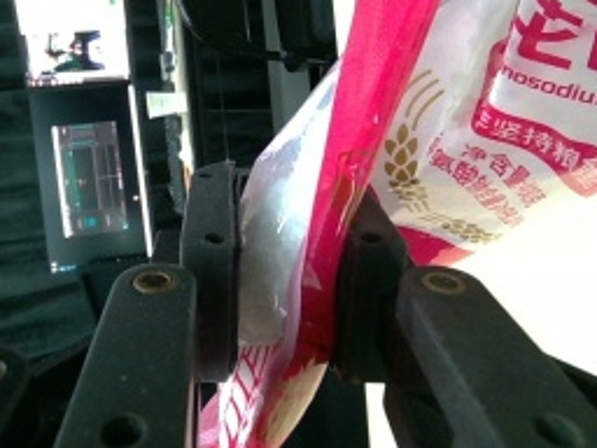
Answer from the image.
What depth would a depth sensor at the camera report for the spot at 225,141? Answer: 211 cm.
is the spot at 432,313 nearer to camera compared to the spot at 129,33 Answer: Yes.
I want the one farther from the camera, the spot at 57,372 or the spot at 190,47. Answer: The spot at 190,47.
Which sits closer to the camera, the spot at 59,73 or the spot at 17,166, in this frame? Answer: The spot at 59,73.
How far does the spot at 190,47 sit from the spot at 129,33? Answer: 61 cm.
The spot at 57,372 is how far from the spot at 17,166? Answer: 234 cm.
